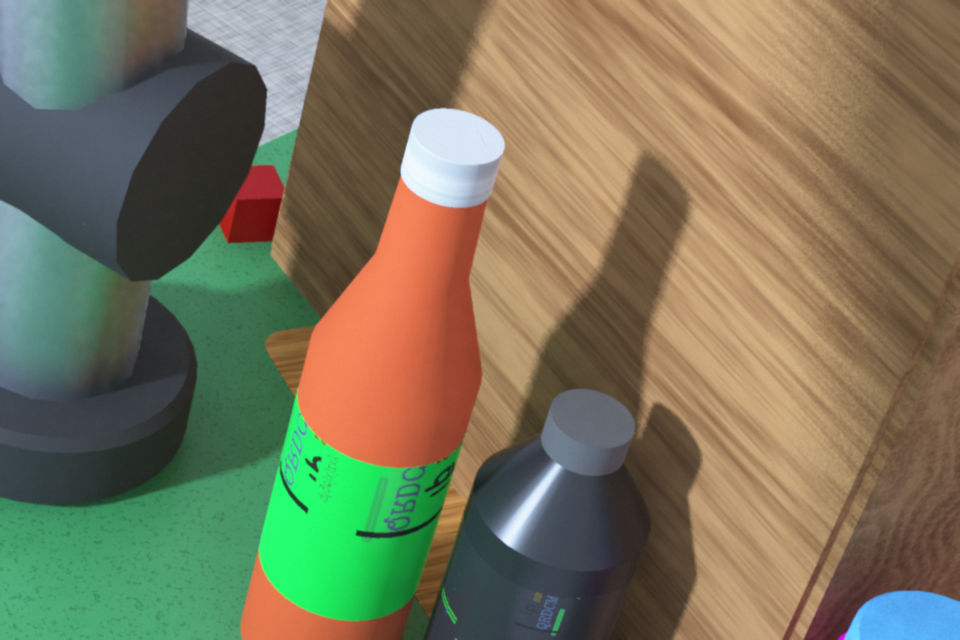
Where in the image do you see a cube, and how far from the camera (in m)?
(255, 207), 1.038 m

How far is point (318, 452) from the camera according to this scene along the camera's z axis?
786 millimetres

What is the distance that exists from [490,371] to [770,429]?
16.5cm

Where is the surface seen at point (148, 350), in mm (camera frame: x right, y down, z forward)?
(-132, 12, 921)

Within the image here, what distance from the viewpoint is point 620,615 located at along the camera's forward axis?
872 millimetres

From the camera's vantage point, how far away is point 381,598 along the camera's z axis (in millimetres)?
823

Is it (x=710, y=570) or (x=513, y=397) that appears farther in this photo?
(x=513, y=397)

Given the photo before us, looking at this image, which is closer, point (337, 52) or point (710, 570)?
point (710, 570)

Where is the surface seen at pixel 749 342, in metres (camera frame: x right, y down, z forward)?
(0.091, 0.008, 0.781)

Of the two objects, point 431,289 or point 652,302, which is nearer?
point 431,289

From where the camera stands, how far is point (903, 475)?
754mm

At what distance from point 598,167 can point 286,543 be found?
0.174 metres

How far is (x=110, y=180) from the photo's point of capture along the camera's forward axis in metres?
0.793

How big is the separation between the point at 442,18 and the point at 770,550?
0.819 ft

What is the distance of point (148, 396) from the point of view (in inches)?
35.44

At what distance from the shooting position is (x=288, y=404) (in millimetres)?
970

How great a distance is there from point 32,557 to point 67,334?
0.278ft

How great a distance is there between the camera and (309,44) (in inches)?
98.76
